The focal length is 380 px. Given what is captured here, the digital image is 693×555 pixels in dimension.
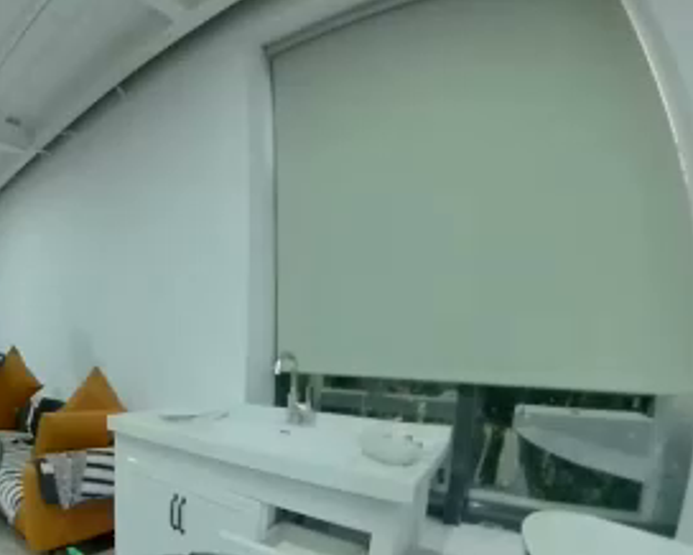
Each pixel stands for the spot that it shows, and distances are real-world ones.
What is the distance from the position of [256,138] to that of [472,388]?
4.382ft

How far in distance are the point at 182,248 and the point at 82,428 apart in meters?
0.961

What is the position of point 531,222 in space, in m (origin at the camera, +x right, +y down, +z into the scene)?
(0.618, -0.191, 1.360)

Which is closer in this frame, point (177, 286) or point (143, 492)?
point (143, 492)

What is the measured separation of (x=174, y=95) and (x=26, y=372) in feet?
7.081

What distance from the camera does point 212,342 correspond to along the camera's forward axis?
1.549 m

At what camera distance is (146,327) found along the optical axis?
1.724m

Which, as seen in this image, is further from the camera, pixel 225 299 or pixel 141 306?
pixel 141 306

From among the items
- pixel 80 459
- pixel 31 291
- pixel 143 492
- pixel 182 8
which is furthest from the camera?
pixel 31 291

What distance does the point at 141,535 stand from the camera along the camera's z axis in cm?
96.3

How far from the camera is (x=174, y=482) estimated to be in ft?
3.118

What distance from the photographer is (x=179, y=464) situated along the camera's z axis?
3.133ft

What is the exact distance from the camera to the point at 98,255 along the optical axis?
198.9 cm

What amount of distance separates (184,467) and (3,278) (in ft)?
10.443

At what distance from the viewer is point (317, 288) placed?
1.610m

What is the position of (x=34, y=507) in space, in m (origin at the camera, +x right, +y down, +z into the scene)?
(-1.155, 0.886, 0.965)

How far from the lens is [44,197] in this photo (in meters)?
2.415

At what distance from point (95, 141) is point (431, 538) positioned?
284.4cm

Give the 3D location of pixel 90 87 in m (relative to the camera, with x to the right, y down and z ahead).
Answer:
(-1.479, -1.300, 2.016)

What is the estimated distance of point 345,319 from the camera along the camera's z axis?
1.545 meters

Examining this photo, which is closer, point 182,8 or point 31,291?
point 182,8

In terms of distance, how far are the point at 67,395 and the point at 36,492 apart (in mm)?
1155

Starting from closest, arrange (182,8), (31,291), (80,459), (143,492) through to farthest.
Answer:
(143,492)
(80,459)
(182,8)
(31,291)
